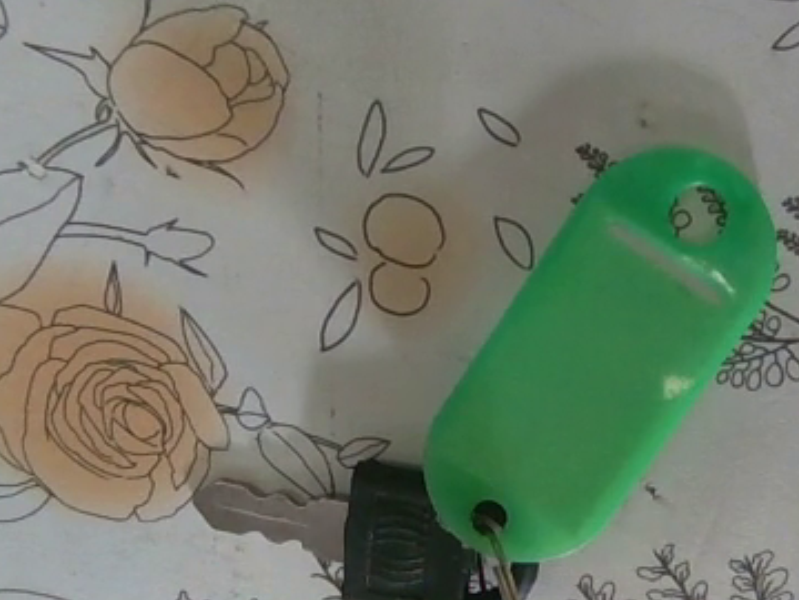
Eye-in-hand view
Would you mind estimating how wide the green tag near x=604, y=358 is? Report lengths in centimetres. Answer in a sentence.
The real width of the green tag near x=604, y=358 is roughly 2.2 cm.
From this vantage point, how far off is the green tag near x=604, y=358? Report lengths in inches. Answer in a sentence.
Measured from the camera, the green tag near x=604, y=358 is 3.6 in away.
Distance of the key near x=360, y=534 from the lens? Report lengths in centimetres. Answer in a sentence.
Looking through the camera, the key near x=360, y=534 is about 10.0 cm away.
